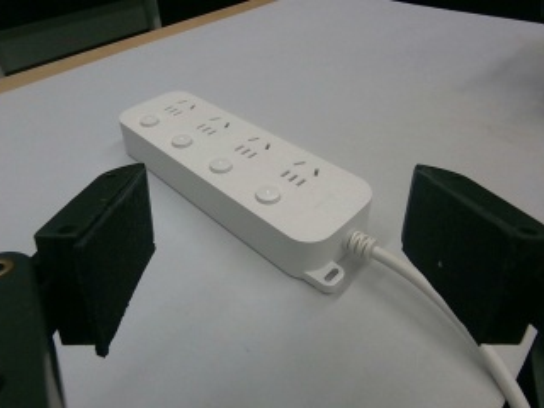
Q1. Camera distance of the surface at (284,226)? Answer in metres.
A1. Approximately 0.199 metres.

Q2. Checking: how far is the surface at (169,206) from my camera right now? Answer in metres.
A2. Approximately 0.258 metres.

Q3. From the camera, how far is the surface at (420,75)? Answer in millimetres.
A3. Approximately 415 millimetres.

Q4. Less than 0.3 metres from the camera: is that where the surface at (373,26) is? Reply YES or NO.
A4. NO.

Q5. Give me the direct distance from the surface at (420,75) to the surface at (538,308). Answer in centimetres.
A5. Approximately 38.9 centimetres.

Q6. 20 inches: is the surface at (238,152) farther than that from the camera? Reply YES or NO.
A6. NO.

